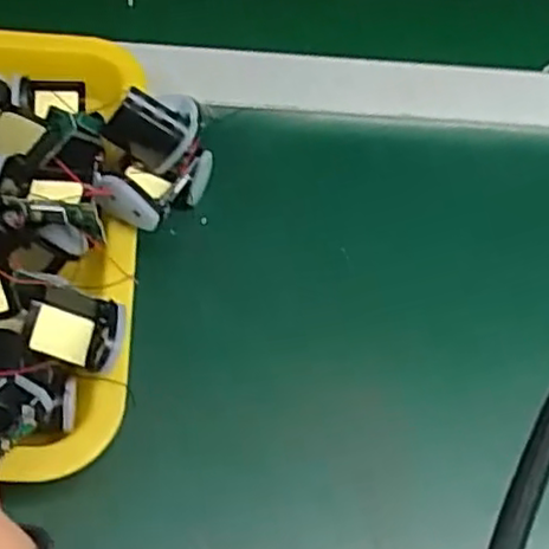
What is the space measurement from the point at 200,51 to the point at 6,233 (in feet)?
0.69

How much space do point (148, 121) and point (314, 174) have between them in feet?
0.42

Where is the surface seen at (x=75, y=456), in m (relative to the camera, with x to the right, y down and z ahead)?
(-0.084, 0.076, 0.334)

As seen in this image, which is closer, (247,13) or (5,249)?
(5,249)

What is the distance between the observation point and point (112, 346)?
1.126 feet

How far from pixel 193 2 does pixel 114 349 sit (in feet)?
1.14

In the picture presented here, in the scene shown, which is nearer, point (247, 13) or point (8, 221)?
point (8, 221)

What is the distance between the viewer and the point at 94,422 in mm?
343

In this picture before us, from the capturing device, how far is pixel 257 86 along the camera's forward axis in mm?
511

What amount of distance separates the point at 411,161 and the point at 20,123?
244 millimetres

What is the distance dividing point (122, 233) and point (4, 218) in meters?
0.07

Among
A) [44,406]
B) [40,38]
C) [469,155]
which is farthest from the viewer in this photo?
[469,155]

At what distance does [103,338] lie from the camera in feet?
1.13

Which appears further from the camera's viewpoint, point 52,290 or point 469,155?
point 469,155

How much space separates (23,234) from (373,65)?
270 mm

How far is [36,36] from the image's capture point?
448 millimetres

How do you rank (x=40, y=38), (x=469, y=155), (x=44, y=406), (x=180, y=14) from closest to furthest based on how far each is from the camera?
(x=44, y=406), (x=40, y=38), (x=469, y=155), (x=180, y=14)

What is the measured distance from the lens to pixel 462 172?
1.642 feet

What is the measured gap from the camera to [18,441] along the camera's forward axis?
335 mm

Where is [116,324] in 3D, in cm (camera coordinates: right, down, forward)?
(-7.1, 2.2, 35.4)

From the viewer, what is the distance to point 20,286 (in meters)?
0.35

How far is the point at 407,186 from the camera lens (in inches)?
19.63

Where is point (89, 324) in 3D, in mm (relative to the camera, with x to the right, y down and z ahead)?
(-85, 23, 361)
